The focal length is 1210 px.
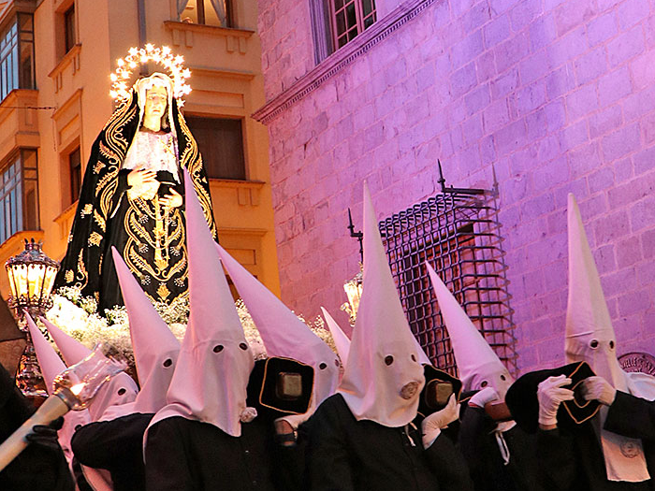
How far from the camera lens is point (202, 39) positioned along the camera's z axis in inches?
714

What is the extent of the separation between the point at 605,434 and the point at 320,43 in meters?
8.50

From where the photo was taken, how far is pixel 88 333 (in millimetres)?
9951

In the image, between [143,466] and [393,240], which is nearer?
[143,466]

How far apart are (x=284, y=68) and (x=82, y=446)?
8.71 meters

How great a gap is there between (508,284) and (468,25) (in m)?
2.46

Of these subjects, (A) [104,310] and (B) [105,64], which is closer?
(A) [104,310]

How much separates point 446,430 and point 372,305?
1.40 metres

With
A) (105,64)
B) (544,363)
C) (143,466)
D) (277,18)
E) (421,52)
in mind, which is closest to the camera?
(143,466)

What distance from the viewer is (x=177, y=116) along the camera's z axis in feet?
43.8

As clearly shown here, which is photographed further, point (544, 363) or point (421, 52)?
point (421, 52)

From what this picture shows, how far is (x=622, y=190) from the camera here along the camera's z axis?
913 cm

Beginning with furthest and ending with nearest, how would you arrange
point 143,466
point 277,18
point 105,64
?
point 105,64, point 277,18, point 143,466

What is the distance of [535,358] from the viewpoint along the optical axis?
32.3 feet

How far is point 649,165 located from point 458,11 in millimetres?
2907

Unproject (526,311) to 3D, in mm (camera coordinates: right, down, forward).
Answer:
(1645, 550, 9957)

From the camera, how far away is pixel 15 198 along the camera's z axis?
2049 centimetres

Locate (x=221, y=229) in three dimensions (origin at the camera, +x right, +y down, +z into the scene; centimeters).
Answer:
(-154, -23, 1753)

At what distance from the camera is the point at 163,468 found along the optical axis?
4.63m

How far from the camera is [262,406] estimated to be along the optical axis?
493 cm

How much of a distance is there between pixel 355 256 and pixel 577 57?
132 inches

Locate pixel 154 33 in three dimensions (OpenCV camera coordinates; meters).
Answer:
(-2.53, -3.12, 17.85)

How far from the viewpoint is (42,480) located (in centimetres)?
348
